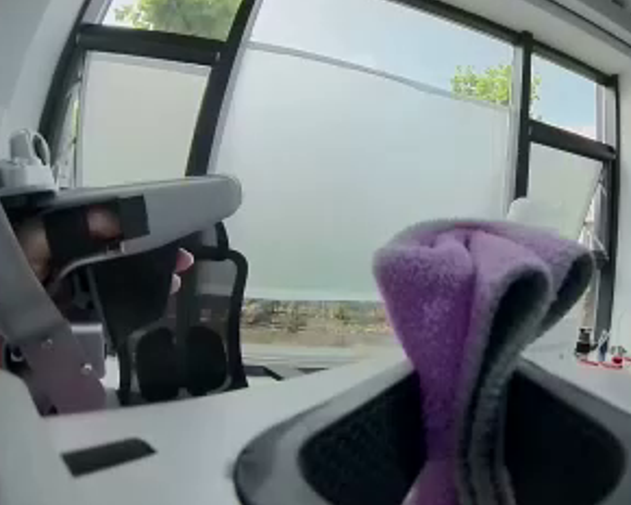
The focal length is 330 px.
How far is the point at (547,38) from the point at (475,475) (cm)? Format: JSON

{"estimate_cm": 241.7}

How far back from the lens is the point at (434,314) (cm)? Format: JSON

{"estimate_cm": 8.9}

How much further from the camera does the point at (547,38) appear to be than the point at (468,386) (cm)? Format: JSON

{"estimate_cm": 137.2}

